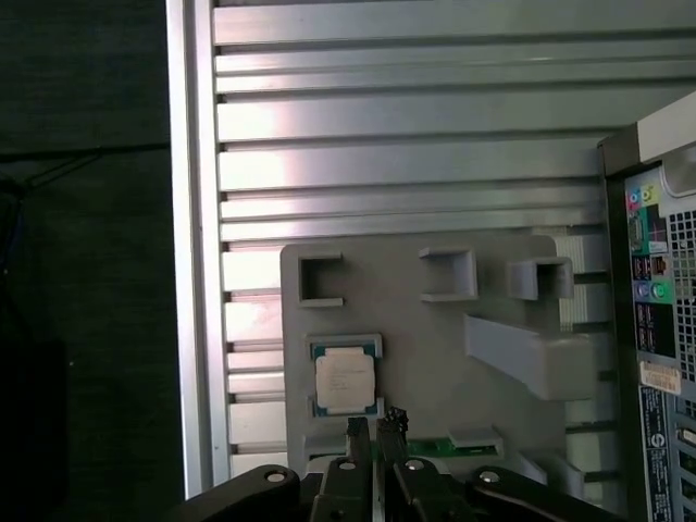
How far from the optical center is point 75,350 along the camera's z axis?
1167 mm

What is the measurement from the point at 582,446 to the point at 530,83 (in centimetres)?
29.6

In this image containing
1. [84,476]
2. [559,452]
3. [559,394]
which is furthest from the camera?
[84,476]

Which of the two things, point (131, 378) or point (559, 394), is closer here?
point (559, 394)

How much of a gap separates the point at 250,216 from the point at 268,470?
26.2 cm

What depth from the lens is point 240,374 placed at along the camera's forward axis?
1.114ft

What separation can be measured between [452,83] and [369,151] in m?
0.089

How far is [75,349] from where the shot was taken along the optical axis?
116.8 cm

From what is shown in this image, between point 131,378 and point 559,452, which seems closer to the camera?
point 559,452

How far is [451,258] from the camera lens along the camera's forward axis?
1.104 ft

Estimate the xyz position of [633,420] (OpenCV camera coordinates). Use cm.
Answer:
(22.0, 11.8, 32.7)

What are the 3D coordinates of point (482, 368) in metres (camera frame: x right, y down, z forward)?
(0.106, 0.079, 0.336)

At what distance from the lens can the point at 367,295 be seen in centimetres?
33.6

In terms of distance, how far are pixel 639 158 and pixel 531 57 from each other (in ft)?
0.404

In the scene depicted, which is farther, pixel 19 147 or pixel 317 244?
pixel 19 147

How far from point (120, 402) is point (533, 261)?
119.9 centimetres

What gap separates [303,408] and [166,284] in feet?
3.155

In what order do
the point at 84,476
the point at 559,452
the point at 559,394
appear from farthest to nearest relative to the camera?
the point at 84,476 > the point at 559,452 > the point at 559,394

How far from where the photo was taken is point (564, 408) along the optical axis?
339 mm

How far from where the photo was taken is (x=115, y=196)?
118.5 centimetres

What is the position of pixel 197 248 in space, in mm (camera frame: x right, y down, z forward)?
(-119, -15, 343)

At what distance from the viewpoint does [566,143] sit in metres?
0.348

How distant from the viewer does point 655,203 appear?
0.300m
